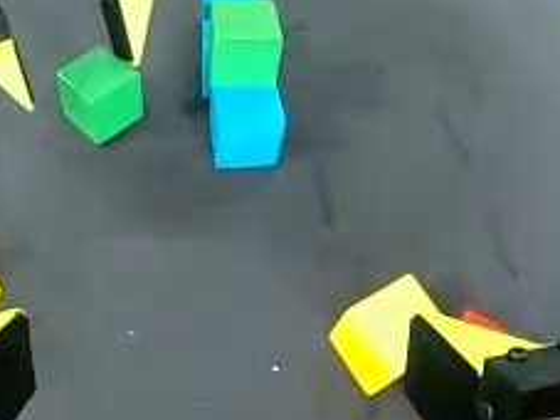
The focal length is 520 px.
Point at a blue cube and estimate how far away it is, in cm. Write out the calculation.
Location: (247, 114)
Edge pixels: (249, 87), (249, 166)
Span in the image = 166 - 87 = 79 px
Real span ≈ 3.6 cm
Depth = focal length * real span / span in the image = 520 * 3.6 / 79 = 23.7 cm
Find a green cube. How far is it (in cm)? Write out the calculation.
Location: (99, 85)
Edge pixels: (78, 59), (125, 129)
Span in the image = sqrt((125 - 78)^2 + (129 - 59)^2) = 84 px
Real span ≈ 4.1 cm
Depth = focal length * real span / span in the image = 520 * 4.1 / 84 = 25.4 cm
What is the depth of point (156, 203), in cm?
23.0
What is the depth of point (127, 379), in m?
0.177
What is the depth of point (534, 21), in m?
0.353
